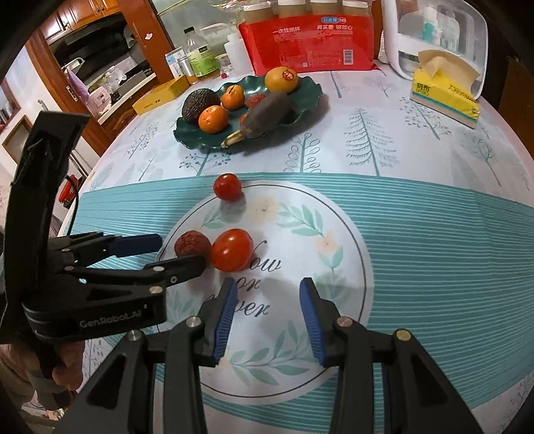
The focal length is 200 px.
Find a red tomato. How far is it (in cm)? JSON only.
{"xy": [227, 186], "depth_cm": 18.9}
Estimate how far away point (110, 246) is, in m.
0.140
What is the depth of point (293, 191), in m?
0.194
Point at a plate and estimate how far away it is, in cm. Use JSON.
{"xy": [303, 235], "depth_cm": 16.9}
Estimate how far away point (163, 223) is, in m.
0.216
